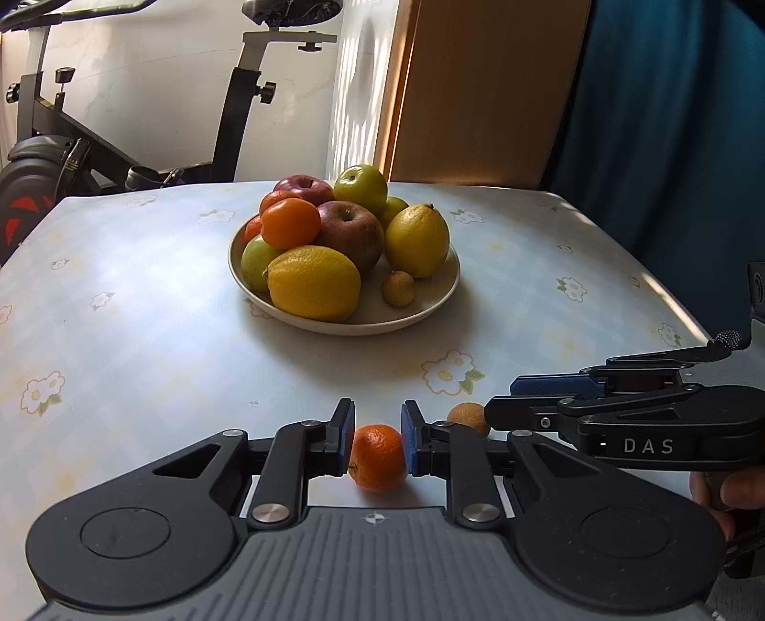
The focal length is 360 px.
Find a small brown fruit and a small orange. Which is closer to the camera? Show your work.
Small brown fruit: at (398, 288), depth ≈ 26.7 cm
Small orange: at (378, 459), depth ≈ 15.0 cm
Compare the depths: 15.0 < 26.7
Closer: small orange
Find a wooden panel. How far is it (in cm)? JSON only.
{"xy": [478, 86], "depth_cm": 44.5}
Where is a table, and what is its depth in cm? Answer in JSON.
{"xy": [144, 311], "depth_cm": 24.5}
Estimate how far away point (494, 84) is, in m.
0.444
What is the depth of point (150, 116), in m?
0.769
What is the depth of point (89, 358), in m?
0.202
